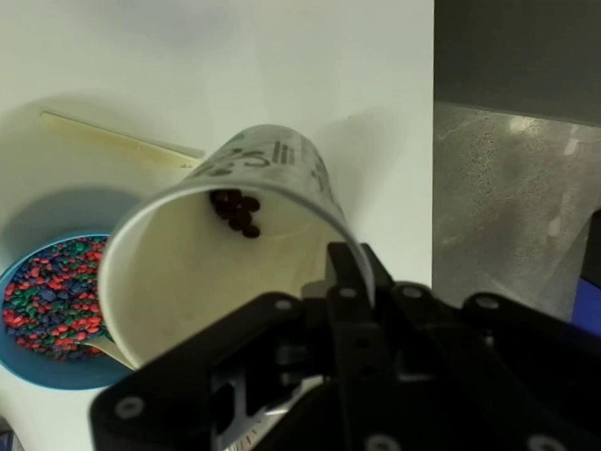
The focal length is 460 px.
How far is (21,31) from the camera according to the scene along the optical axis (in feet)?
1.082

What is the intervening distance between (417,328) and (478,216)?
71.64 inches

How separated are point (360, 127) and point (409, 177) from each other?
0.106 m

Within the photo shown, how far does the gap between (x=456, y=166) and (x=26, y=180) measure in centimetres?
148.9

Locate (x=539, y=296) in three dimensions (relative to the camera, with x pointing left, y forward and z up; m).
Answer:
(-1.156, 2.329, -0.346)

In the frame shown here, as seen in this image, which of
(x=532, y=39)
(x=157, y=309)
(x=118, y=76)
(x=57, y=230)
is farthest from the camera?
(x=532, y=39)

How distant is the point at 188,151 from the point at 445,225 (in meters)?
1.471

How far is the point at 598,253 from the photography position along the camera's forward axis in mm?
2258

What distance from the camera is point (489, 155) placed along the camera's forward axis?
1683mm

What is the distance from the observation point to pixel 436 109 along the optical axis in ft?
4.909

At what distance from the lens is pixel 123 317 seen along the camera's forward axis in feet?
0.507

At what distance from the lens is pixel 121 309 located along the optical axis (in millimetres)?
155

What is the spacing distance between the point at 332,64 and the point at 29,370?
406mm

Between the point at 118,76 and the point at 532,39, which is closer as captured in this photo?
the point at 118,76

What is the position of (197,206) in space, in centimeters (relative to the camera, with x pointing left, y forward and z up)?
(5.2, 23.0, 1.0)

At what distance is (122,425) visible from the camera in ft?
0.258

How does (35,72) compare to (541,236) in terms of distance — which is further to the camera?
(541,236)

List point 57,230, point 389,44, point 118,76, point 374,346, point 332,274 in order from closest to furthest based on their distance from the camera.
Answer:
point 374,346
point 332,274
point 118,76
point 57,230
point 389,44

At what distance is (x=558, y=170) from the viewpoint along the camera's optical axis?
1.891 metres

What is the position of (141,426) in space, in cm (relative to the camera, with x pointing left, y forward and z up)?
(2.8, 7.9, -3.6)

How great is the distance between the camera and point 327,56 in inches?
17.63

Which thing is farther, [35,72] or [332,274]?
[35,72]

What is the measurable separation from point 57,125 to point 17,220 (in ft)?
0.314
